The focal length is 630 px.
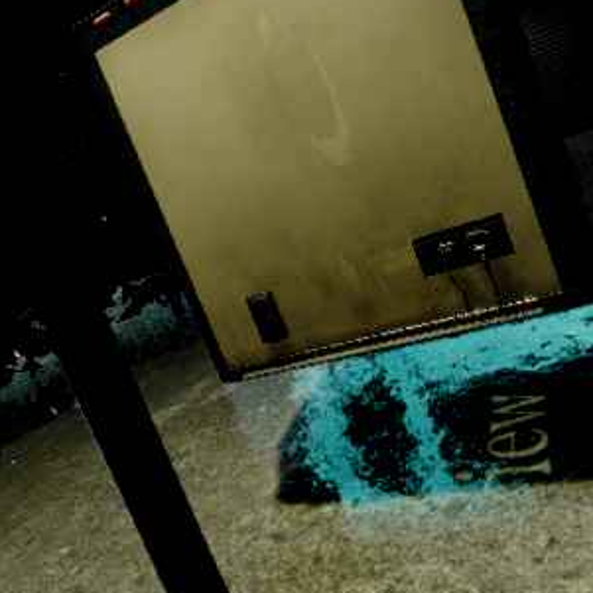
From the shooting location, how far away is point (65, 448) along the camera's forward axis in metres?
7.80

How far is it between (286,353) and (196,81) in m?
1.79

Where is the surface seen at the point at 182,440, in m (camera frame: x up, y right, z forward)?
(-1.49, -1.25, 6.66)

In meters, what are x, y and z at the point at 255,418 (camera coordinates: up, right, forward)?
(-1.22, -0.47, 6.52)

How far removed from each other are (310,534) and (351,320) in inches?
59.2

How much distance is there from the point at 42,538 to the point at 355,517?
3072 millimetres

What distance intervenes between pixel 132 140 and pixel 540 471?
3.26 meters

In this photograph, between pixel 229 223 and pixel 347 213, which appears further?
pixel 229 223

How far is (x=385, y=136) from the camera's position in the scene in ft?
11.3

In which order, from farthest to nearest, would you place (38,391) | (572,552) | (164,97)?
(38,391)
(164,97)
(572,552)

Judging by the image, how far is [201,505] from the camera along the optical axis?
5.18 meters

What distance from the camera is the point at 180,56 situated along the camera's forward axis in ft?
11.9

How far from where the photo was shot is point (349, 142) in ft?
11.5

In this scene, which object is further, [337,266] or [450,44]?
[337,266]

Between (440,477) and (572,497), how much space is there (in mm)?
846

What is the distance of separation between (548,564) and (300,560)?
4.70 feet

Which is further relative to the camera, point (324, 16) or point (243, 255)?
point (243, 255)

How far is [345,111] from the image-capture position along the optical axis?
3.46m

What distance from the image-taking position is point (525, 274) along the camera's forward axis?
3483mm

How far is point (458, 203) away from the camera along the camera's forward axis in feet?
11.3

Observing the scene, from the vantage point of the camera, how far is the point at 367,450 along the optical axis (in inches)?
201

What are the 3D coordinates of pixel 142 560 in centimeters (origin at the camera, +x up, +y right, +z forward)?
(-194, -117, 469)

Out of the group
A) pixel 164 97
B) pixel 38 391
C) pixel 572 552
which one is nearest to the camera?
pixel 572 552
